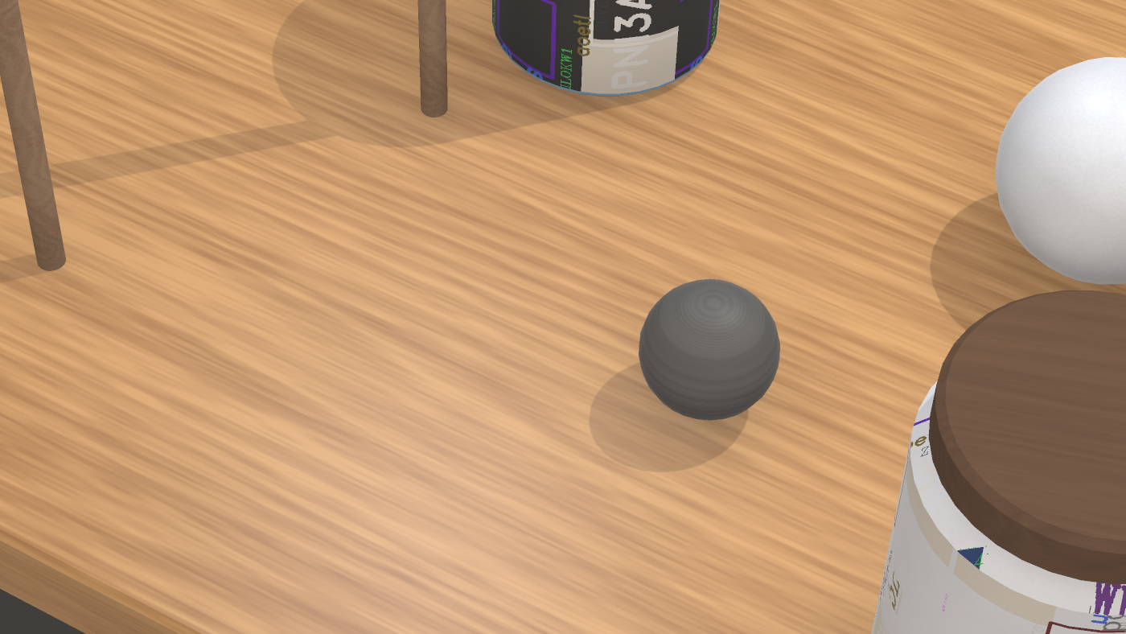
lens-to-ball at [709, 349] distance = 69 centimeters.
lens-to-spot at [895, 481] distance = 70 centimeters.
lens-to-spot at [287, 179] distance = 78 centimeters.
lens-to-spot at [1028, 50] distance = 82 centimeters.
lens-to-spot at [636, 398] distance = 72 centimeters.
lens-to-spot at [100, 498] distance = 69 centimeters.
